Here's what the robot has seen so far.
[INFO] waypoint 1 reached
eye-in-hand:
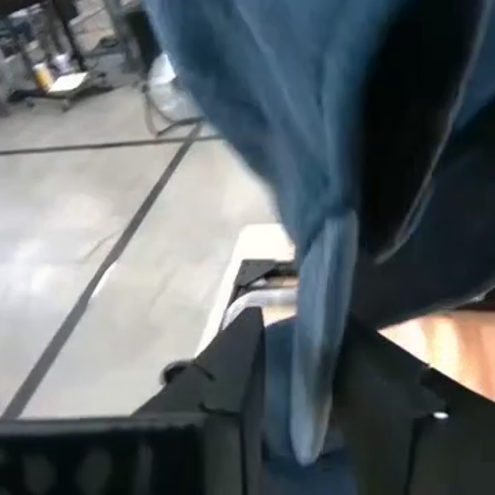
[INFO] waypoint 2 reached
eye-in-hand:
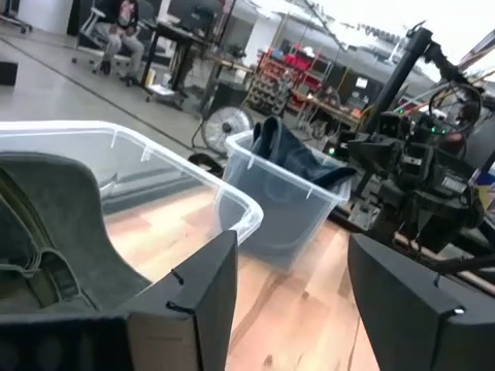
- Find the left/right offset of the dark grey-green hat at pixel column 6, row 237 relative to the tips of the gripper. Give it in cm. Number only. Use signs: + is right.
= -20.0
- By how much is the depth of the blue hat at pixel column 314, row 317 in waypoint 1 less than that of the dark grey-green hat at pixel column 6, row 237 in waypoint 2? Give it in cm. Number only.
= 14.9
